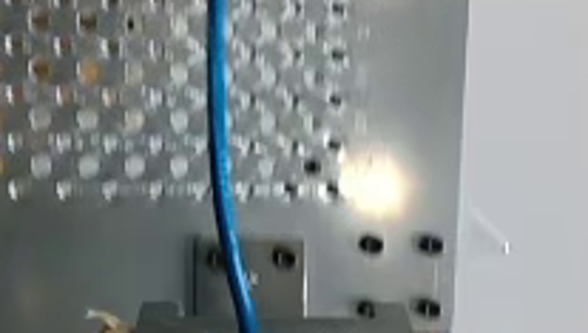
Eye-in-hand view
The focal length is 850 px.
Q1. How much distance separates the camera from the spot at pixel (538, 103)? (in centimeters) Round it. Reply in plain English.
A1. The range from the camera to the spot at pixel (538, 103) is 43 cm.

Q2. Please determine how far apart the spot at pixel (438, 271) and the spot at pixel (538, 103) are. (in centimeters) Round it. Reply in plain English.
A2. Taking depth into account, the spot at pixel (438, 271) and the spot at pixel (538, 103) are 10 cm apart.

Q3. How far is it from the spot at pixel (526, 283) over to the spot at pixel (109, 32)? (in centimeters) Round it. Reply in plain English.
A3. The straight-line distance between the spot at pixel (526, 283) and the spot at pixel (109, 32) is 24 cm.

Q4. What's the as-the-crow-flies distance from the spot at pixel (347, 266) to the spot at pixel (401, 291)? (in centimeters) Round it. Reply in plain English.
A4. The spot at pixel (347, 266) and the spot at pixel (401, 291) sit about 3 cm from each other.

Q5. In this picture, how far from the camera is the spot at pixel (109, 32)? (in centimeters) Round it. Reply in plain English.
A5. The distance from the camera to the spot at pixel (109, 32) is 37 cm.

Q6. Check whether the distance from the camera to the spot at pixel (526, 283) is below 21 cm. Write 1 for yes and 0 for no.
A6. 0

